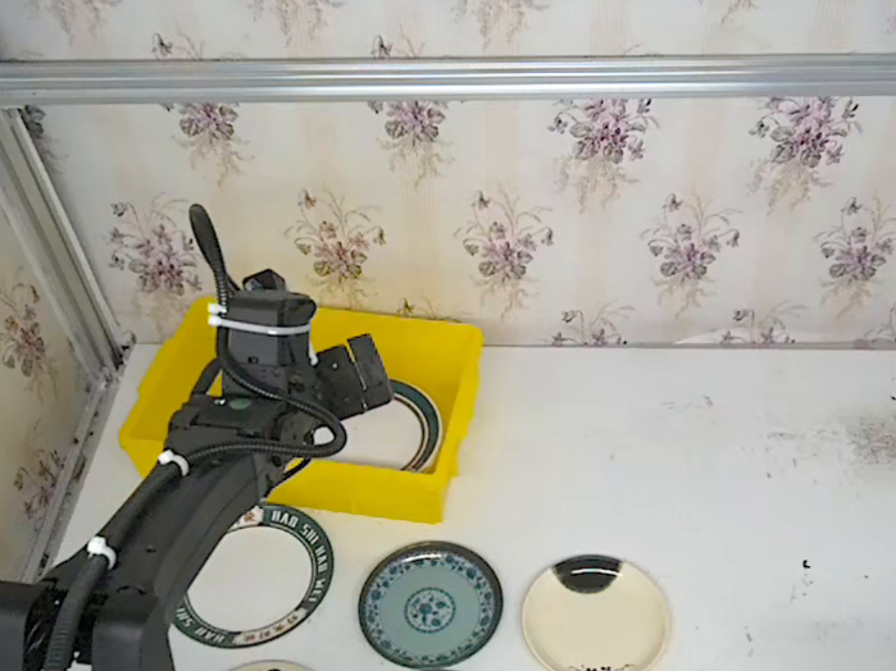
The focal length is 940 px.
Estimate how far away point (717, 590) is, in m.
1.008
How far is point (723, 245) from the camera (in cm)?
119.6
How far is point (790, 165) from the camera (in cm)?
111.4
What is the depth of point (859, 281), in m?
1.231
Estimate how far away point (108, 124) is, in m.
1.095
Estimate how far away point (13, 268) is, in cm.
107.3
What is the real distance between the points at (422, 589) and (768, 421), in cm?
48.4
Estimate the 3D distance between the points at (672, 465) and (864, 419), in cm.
26.1
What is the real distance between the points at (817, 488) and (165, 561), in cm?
79.0
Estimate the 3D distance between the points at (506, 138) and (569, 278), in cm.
20.4
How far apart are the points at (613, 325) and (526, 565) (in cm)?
40.7
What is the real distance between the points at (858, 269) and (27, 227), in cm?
101.2
